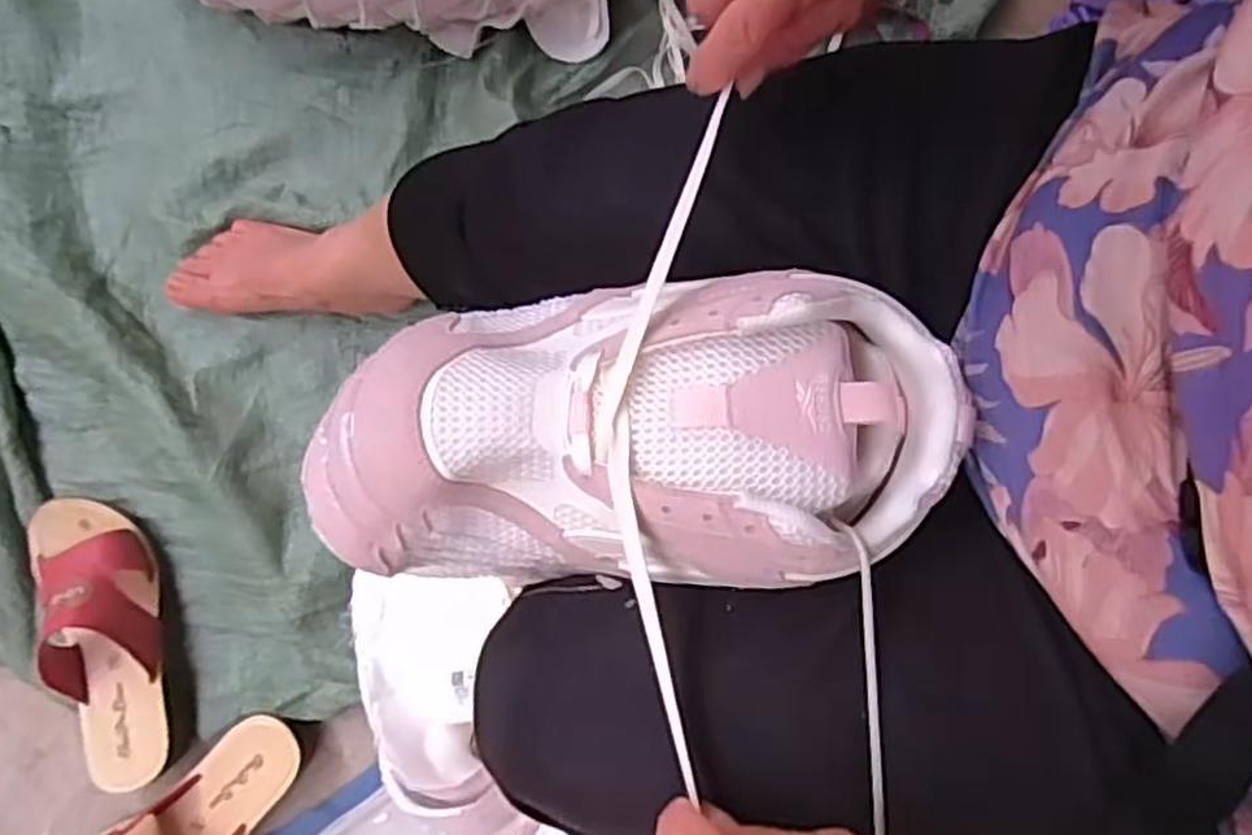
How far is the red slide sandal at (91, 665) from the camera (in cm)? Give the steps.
Endpoints: (91, 500), (111, 795)
True size ≈ 22.6 cm
Apparent size = sqrt((111 - 91)^2 + (795 - 500)^2) = 296 px
Focal length ≈ 870 px
Distance from the camera = focal length * true size / apparent size = 870 * 22.6 / 296 = 66.4 cm
